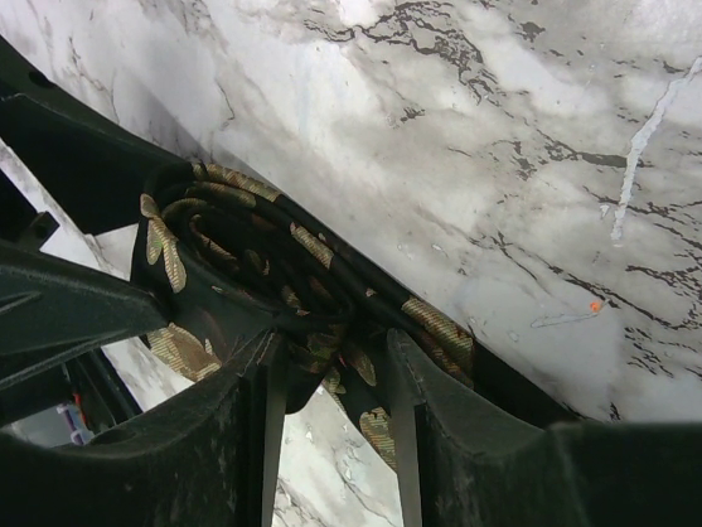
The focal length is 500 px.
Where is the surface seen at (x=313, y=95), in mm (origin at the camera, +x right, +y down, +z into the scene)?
(-12, -53, 157)

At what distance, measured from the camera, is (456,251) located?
0.133 m

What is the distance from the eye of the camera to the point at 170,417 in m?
0.081

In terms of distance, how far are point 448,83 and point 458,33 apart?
0.011m

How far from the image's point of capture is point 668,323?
3.96 inches

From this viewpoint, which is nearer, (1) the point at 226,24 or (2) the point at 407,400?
(2) the point at 407,400

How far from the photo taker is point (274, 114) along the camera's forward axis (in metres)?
0.172

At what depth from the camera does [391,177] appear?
142mm

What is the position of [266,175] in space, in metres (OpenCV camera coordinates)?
(-0.031, -0.032, 0.183)

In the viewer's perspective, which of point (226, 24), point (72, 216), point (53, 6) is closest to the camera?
point (226, 24)

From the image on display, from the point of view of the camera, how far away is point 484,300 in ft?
0.428

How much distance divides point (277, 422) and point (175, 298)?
0.053 m

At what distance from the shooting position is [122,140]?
18.8 centimetres

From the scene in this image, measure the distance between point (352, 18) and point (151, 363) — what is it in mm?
257

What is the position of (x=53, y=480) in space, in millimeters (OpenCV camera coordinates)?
(-25, 19, 41)

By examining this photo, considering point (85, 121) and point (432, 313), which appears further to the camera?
point (85, 121)

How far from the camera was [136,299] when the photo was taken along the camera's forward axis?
14.6 cm

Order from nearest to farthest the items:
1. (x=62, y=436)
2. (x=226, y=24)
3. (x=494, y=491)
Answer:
1. (x=494, y=491)
2. (x=226, y=24)
3. (x=62, y=436)

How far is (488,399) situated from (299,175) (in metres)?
0.094

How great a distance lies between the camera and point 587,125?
103 mm

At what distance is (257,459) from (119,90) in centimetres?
22.0

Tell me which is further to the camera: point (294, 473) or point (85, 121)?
point (294, 473)

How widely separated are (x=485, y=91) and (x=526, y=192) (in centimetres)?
2.6
